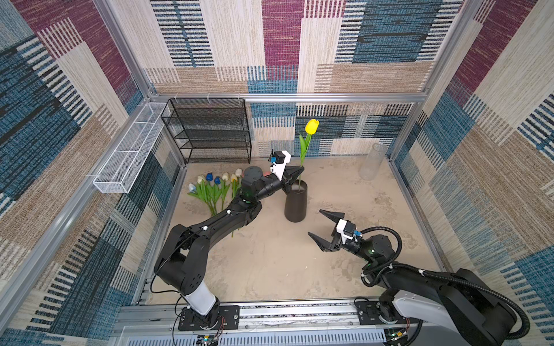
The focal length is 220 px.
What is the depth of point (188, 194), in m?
1.073
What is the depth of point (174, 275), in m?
0.455
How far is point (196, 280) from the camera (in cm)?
48.1
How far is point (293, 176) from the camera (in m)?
0.775
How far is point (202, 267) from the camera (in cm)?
48.3
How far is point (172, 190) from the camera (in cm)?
115.8
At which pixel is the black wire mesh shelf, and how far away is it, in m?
(205, 133), 1.139 m
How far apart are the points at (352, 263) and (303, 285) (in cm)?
21.8
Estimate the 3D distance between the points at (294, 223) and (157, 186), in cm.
65.2
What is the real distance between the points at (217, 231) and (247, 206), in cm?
14.2
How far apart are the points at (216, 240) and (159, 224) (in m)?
0.641
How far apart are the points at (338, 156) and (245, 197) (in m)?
0.777
